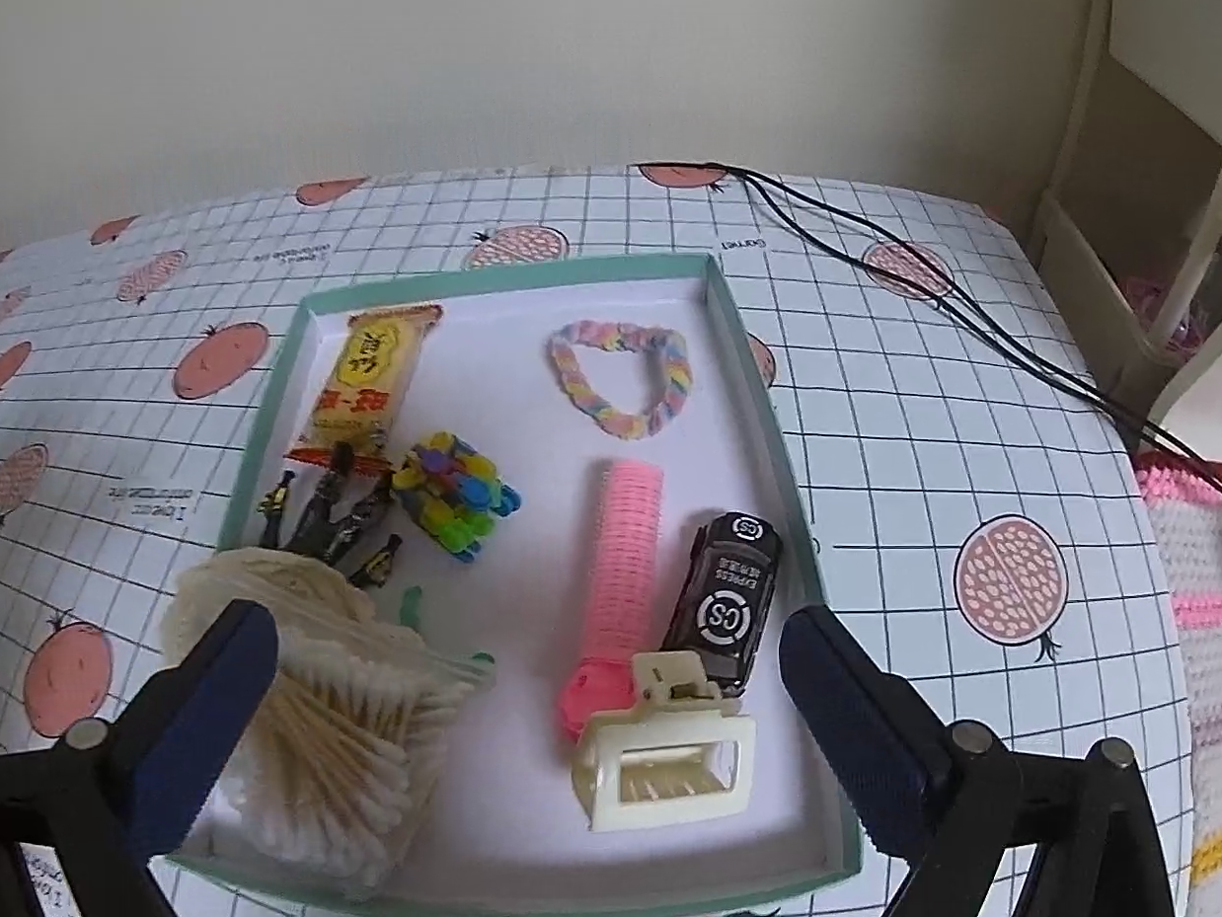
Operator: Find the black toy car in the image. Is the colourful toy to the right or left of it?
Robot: left
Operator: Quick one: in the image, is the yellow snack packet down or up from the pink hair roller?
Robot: up
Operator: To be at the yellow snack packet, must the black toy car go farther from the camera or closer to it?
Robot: farther
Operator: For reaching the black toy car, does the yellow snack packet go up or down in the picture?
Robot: down
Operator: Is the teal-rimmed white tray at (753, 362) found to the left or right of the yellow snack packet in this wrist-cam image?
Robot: right
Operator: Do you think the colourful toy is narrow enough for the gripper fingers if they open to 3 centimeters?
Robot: no
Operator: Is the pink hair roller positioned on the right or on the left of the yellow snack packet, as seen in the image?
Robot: right
